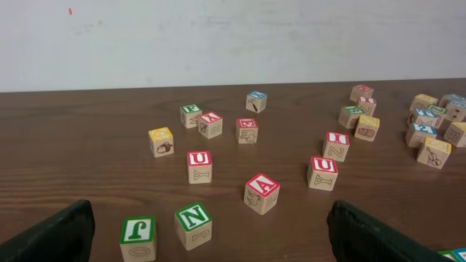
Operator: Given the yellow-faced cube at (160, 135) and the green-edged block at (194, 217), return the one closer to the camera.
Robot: the green-edged block
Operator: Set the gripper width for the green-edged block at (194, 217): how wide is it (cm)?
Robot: about 2.9 cm
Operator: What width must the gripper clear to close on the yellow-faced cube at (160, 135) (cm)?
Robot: about 3.3 cm
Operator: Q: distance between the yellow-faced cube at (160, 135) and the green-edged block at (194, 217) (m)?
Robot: about 0.161 m
